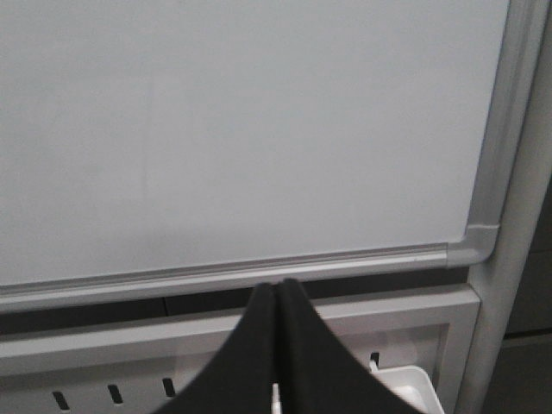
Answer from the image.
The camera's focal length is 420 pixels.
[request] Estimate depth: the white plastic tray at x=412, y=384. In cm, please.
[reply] 33.9 centimetres.
